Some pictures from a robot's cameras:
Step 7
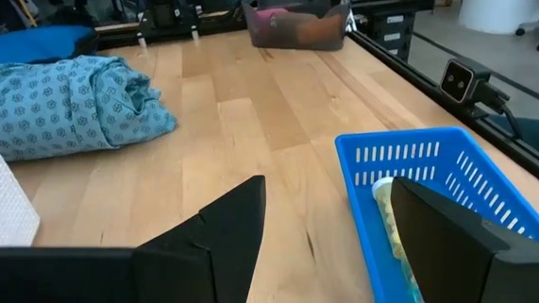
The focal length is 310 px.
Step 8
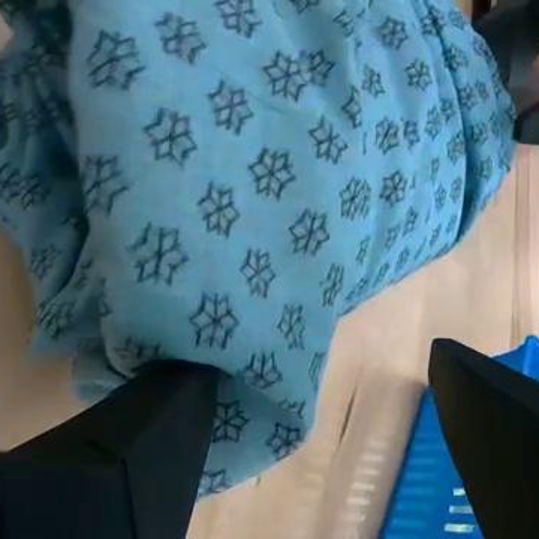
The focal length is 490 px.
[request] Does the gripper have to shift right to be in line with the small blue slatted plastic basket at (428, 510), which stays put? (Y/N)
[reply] Y
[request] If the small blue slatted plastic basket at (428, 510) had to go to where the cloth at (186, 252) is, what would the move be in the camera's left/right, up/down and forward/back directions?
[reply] left 9.5 cm, then up 12.6 cm, then back 15.9 cm
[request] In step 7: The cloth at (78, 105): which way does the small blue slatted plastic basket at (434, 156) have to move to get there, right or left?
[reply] left
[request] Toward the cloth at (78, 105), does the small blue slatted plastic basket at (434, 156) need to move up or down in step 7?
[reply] up
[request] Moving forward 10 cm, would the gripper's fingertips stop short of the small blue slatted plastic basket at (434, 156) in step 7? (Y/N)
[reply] Y
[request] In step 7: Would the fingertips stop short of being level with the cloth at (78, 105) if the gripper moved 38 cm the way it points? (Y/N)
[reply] N
